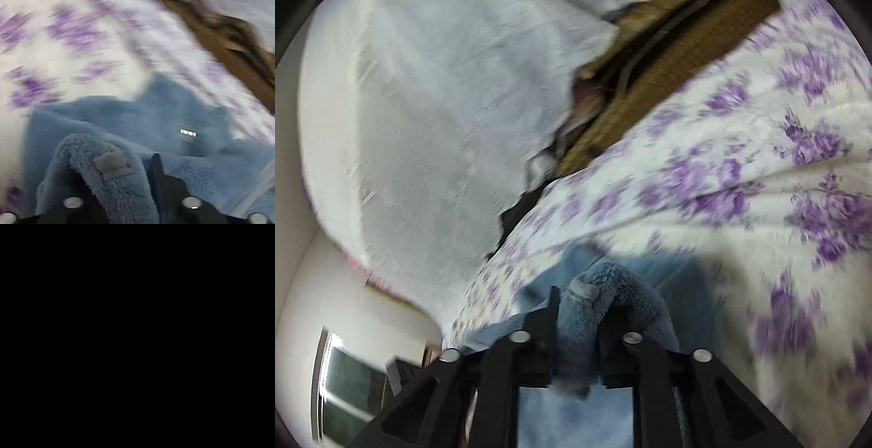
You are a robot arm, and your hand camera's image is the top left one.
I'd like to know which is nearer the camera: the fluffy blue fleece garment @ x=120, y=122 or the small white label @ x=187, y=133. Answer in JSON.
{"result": "fluffy blue fleece garment"}
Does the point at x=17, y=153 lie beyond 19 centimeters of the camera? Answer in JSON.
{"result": false}
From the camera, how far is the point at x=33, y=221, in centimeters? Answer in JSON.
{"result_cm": 7.4}
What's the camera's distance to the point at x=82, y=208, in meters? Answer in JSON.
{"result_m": 0.078}
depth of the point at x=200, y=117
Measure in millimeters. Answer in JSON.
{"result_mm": 254}
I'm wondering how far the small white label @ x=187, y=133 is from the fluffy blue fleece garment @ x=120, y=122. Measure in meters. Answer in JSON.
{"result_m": 0.087}
